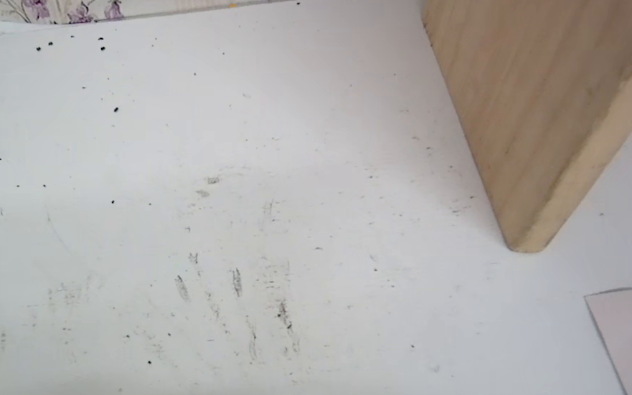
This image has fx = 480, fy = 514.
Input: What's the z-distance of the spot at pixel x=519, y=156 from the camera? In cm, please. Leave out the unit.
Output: 24.0
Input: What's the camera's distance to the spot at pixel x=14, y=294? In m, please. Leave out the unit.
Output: 0.196
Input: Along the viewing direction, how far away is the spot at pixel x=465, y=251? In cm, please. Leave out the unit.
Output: 24.0
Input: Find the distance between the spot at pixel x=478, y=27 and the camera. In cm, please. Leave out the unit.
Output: 28.6
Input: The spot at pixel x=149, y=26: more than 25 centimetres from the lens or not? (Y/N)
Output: Y
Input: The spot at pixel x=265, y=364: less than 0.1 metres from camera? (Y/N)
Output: N
